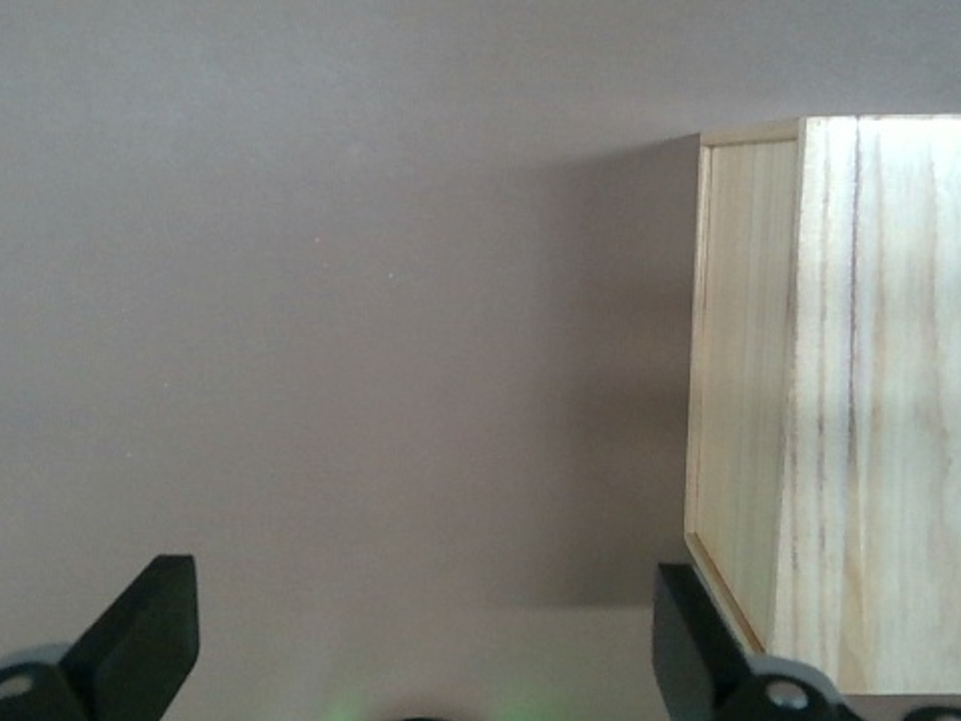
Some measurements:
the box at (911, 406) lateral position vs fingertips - Right: 255 mm.
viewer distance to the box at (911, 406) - 435 mm.
